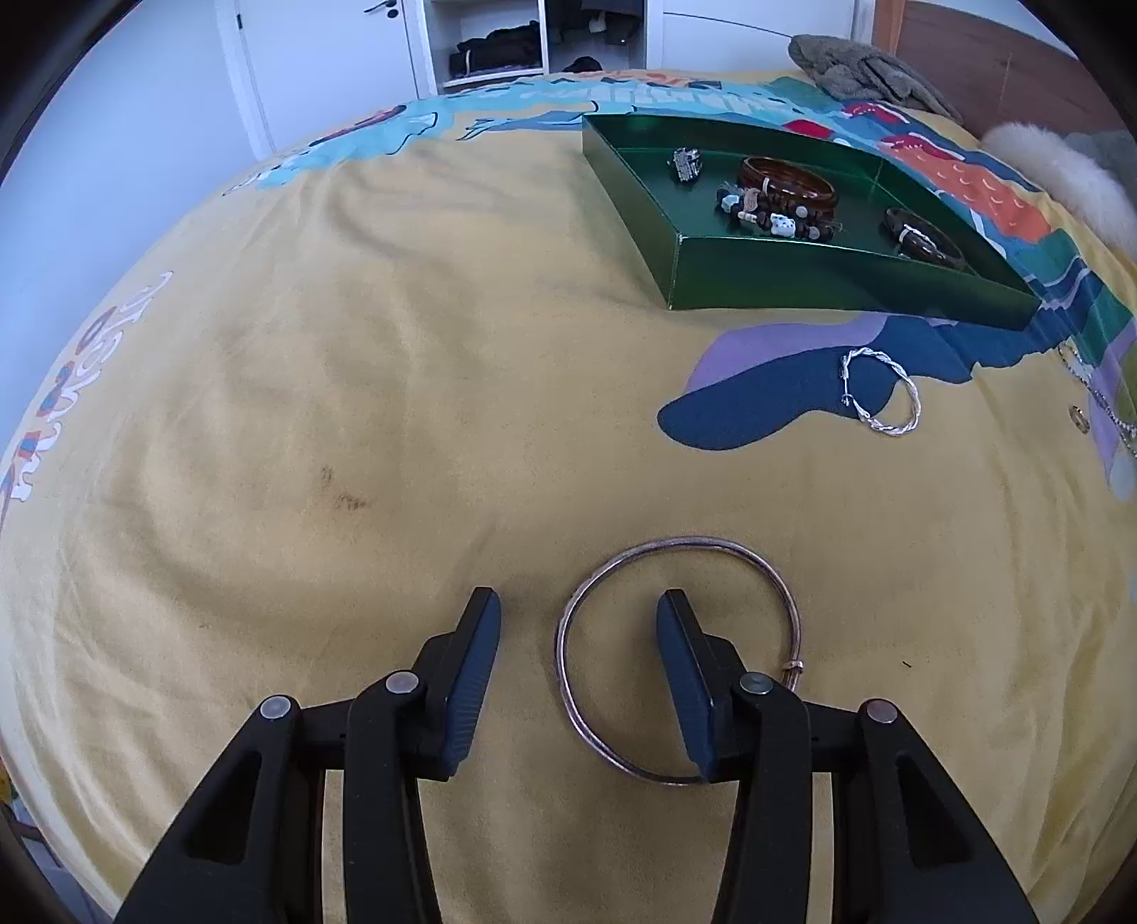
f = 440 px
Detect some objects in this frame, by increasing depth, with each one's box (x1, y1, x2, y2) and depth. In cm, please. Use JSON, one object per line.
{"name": "dark brown bracelet", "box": [738, 156, 839, 216], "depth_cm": 21.2}
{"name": "green box", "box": [583, 114, 1040, 330], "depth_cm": 24.0}

